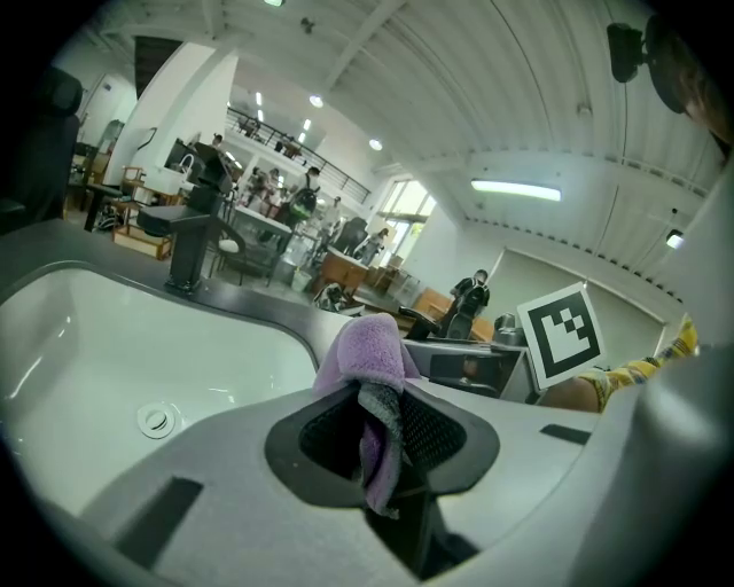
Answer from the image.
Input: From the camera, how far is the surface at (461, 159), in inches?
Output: 78.6
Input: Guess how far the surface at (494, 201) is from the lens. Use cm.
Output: 257.8
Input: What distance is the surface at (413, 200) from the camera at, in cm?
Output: 541.3
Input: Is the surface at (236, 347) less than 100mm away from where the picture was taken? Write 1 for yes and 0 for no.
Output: 0
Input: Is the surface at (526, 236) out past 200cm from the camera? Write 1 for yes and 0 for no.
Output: 1
